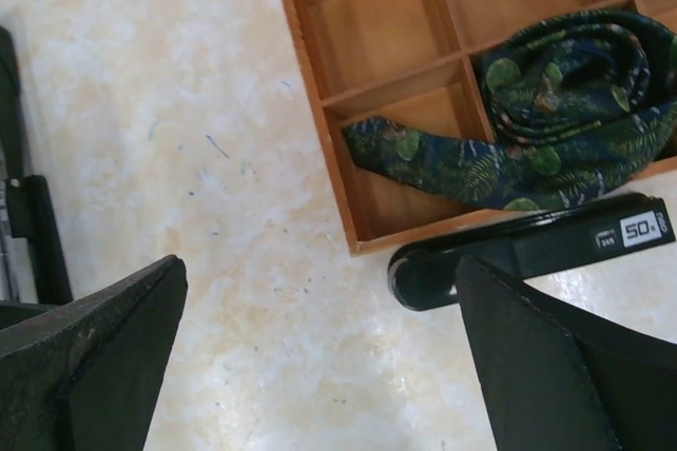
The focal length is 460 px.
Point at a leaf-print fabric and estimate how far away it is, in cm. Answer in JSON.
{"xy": [587, 82], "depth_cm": 20.1}
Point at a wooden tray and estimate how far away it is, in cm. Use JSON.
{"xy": [399, 8], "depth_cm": 29.5}
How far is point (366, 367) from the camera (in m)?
0.294
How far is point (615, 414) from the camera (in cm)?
6.8
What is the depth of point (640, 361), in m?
0.064
